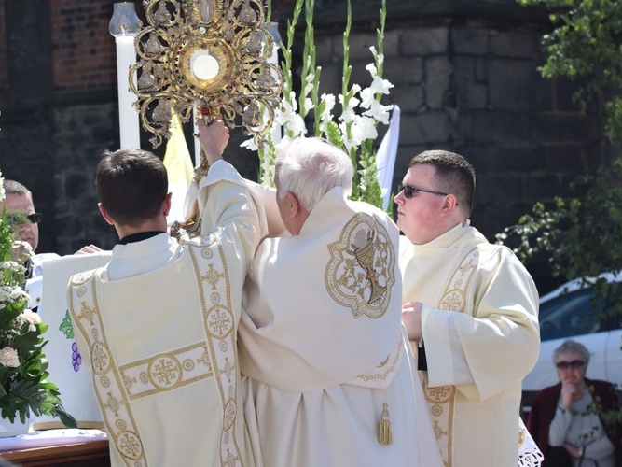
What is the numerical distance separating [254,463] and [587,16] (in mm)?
9075

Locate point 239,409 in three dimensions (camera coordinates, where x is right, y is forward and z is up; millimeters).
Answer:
(-229, 8007, -560)

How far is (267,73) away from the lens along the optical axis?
9.14m

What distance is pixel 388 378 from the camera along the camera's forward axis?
8219 mm

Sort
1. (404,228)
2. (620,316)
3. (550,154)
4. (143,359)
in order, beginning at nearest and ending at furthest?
(143,359) → (404,228) → (620,316) → (550,154)

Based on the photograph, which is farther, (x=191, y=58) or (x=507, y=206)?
(x=507, y=206)

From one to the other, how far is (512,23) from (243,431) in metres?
12.6

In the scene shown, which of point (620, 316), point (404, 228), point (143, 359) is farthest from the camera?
point (620, 316)

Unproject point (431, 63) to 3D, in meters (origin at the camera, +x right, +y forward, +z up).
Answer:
(0.93, 19.53, 1.31)

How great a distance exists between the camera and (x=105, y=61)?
24.4 meters

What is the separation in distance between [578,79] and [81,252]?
13.1 m

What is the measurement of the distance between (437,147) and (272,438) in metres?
11.4

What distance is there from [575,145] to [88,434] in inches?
534

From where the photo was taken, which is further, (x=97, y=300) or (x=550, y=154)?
(x=550, y=154)

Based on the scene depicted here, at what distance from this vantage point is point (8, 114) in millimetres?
27303

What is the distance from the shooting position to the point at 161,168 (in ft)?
25.9

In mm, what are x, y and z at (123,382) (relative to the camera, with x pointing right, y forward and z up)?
(-583, 7819, -463)

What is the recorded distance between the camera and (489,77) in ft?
65.4

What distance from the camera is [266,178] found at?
9695 millimetres

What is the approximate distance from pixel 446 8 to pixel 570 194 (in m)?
2.69

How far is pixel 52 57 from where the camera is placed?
2531 cm

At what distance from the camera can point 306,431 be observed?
8.05 metres

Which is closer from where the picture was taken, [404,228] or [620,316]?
[404,228]
